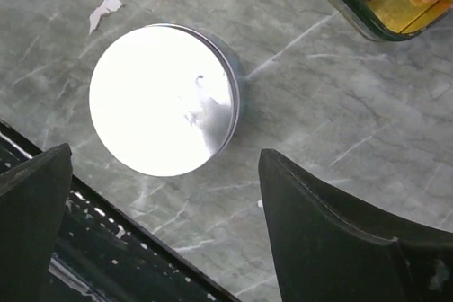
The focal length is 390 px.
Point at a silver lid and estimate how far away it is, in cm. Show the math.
Pixel: (164, 95)
Edges: (123, 36), (202, 164)
Apparent size = sqrt((202 - 123)^2 + (164 - 36)^2) = 150 px
True size ≈ 8.0 cm
Depth = focal length * true size / apparent size = 390 * 8.0 / 150 = 20.8 cm
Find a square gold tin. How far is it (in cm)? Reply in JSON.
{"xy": [402, 12], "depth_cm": 22.4}
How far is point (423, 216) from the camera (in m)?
0.24
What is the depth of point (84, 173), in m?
0.30
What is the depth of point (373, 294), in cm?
6.2
